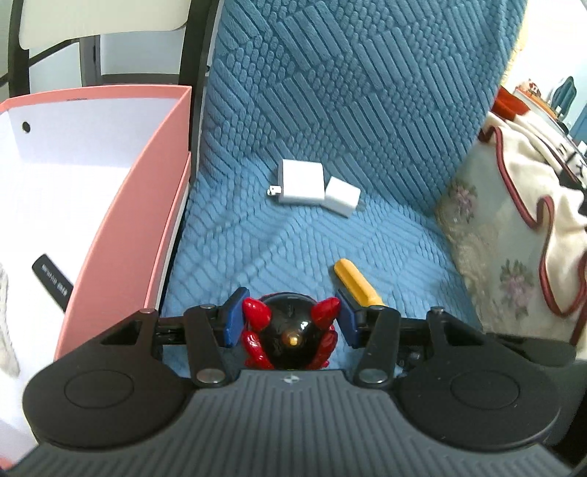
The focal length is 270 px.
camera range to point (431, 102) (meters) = 0.297
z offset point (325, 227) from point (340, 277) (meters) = 0.053
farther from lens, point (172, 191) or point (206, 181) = point (206, 181)
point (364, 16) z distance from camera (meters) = 0.224
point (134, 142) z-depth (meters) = 0.298
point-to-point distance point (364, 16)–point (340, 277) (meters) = 0.292
